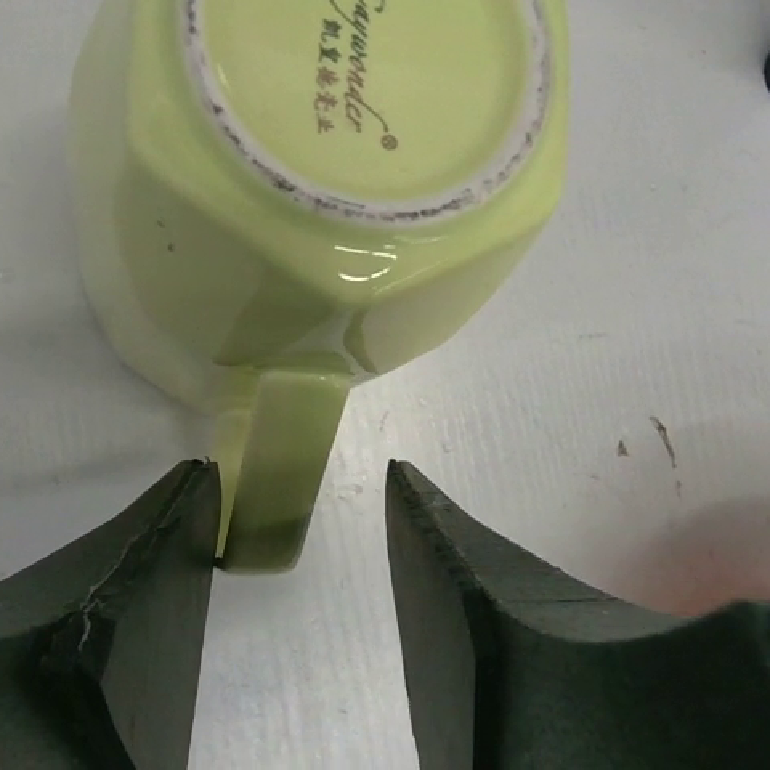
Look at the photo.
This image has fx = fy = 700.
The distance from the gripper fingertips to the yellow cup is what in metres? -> 0.082 meters
